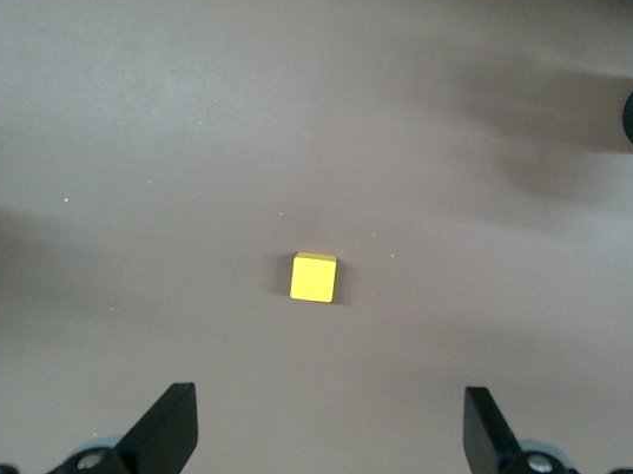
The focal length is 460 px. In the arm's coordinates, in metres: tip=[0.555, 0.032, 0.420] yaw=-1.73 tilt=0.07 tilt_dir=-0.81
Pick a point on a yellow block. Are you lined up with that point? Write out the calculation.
Yellow block: at (315, 277)
Going straight down, the gripper lands at: (340, 257)
Gap right in the image ≈ -0.029 m
Gap up in the image ≈ -0.016 m
Image right, in the arm's axes = (cos(yaw), sin(yaw)) = (cos(-1.73), sin(-1.73)) = (-0.159, -0.987)
Image up, in the arm's axes = (-sin(yaw), cos(yaw)) = (0.987, -0.159)
Move = gap right * image right + gap up * image up = -0.029 * (-0.159, -0.987) + (-0.016) * (0.987, -0.159) = (-0.011, 0.031) m
New position = tip + move = (0.555, 0.032) + (-0.011, 0.031) = (0.544, 0.063) m
Length of the move = sqrt((-0.011)^2 + 0.031^2) = 0.033 m
Lined up (within 0.02 m)? 0.033 >= 0.02, so no
